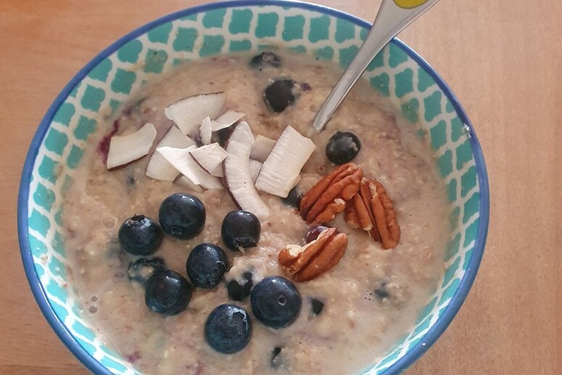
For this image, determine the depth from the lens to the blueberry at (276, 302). 29 centimeters
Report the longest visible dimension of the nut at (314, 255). 2 centimeters
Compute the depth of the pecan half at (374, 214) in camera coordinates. 32 centimeters
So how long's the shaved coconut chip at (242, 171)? 3 centimeters
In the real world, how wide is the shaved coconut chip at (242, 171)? 1 centimeter
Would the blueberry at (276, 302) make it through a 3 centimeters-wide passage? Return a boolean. true
